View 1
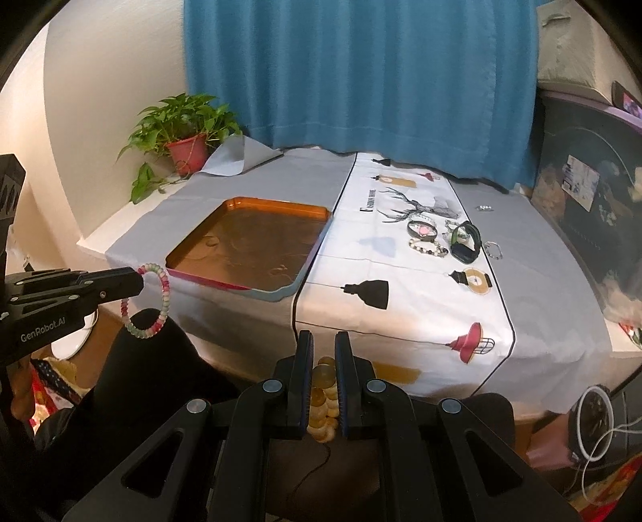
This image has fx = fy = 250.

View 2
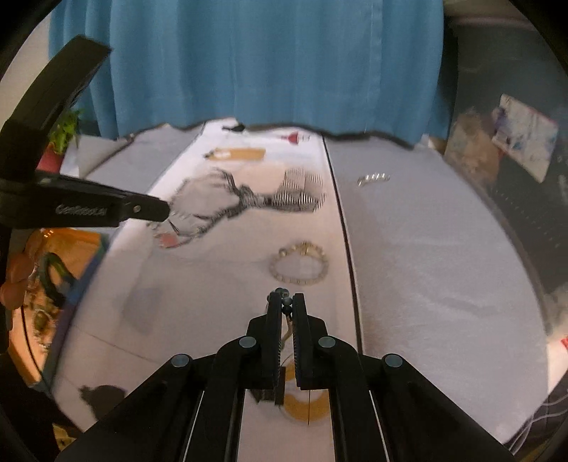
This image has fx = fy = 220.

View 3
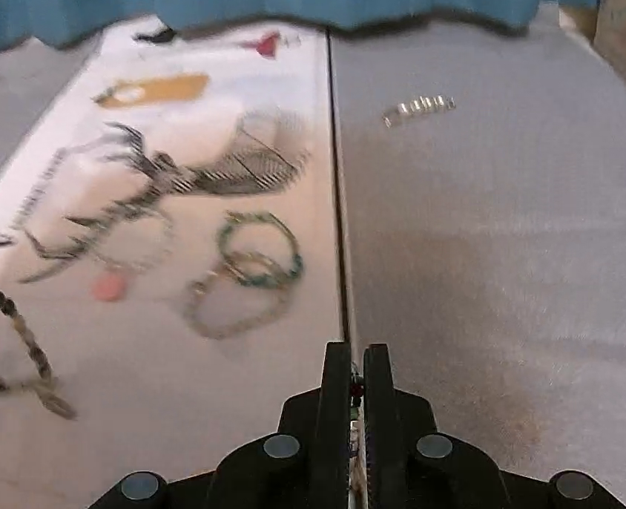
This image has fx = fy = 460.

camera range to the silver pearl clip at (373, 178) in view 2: 13.8 in
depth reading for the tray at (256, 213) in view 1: 20.1 in
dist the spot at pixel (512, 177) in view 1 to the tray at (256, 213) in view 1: 31.7 in
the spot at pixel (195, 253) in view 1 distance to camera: 16.2 in
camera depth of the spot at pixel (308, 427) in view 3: 3.6 in
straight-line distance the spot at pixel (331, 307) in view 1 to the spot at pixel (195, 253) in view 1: 10.7 in
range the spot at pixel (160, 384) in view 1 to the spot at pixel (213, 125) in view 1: 25.8 in
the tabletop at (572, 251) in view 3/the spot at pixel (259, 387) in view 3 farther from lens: The tabletop at (572, 251) in view 3
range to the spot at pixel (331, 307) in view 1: 12.6 in
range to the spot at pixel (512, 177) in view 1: 23.6 in
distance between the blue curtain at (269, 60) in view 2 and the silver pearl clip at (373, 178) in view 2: 13.1 in
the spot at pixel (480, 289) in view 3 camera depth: 9.5 in
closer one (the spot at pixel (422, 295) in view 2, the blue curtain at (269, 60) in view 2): The spot at pixel (422, 295) in view 2
